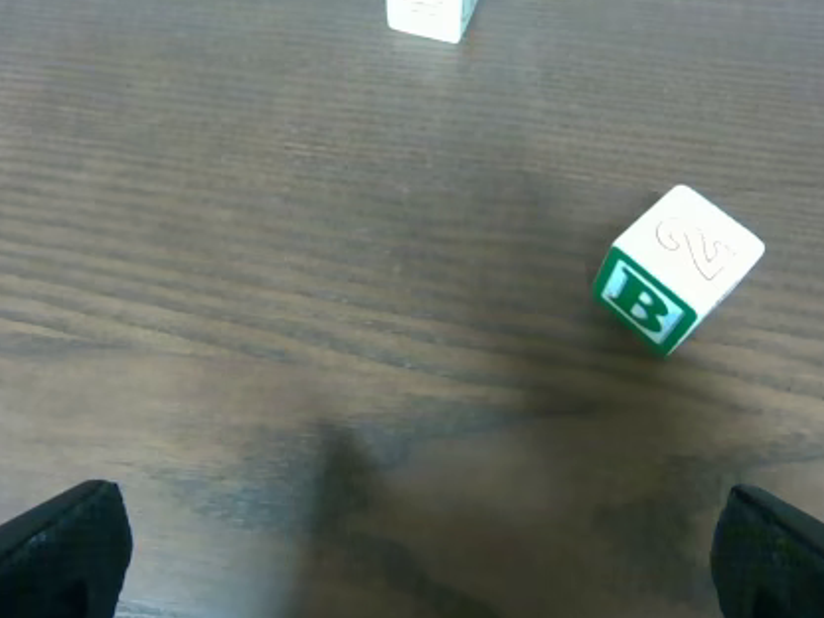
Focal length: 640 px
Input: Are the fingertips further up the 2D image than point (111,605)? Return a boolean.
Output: True.
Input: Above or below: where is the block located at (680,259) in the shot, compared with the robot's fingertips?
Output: In the shot, the block located at (680,259) is above the robot's fingertips.
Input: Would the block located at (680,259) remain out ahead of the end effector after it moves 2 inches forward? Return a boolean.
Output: True
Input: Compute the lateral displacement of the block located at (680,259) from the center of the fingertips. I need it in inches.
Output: Maybe 2.8 inches to the right.
